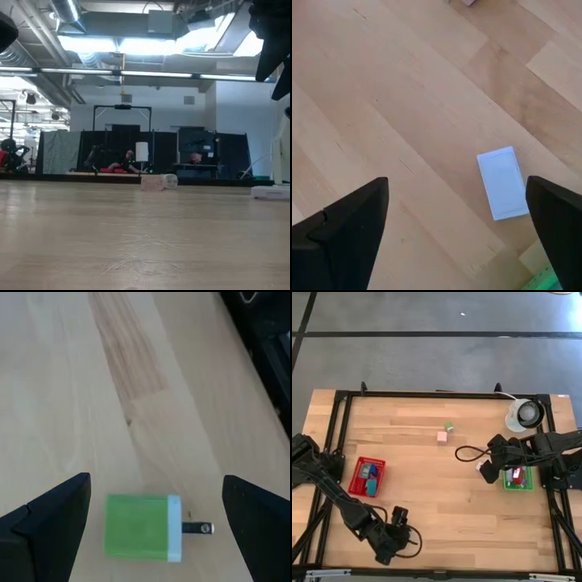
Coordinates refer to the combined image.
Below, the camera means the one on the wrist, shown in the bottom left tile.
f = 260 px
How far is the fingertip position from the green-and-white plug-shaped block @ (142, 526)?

About 42mm from the green-and-white plug-shaped block @ (142, 526).

